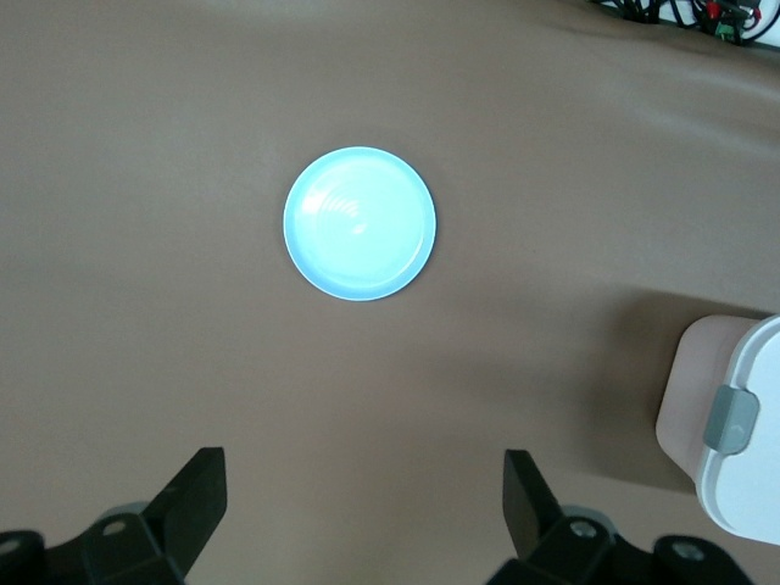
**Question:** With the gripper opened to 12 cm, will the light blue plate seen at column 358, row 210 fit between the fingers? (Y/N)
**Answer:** N

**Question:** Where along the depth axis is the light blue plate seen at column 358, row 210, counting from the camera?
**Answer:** approximately 58 cm

